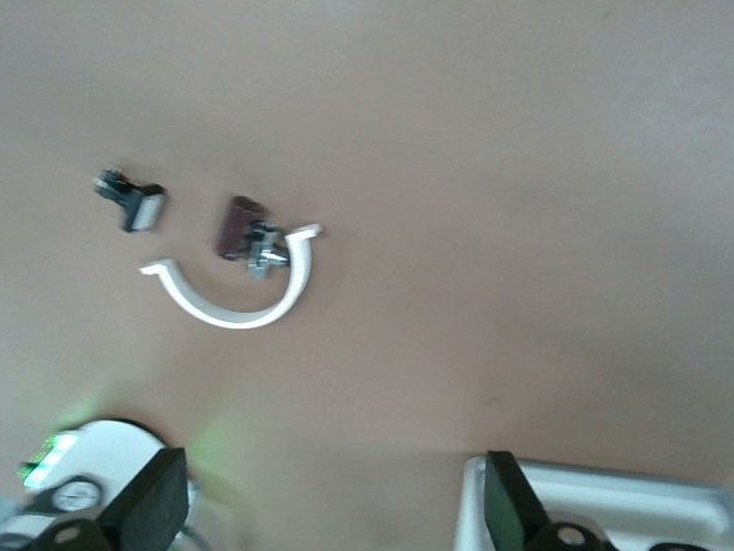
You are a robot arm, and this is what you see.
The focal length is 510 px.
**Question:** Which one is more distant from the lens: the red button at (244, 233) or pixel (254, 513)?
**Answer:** Pixel (254, 513)

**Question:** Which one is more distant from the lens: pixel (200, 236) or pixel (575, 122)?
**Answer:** Pixel (200, 236)

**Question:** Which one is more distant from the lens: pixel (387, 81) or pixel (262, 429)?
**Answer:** Pixel (262, 429)

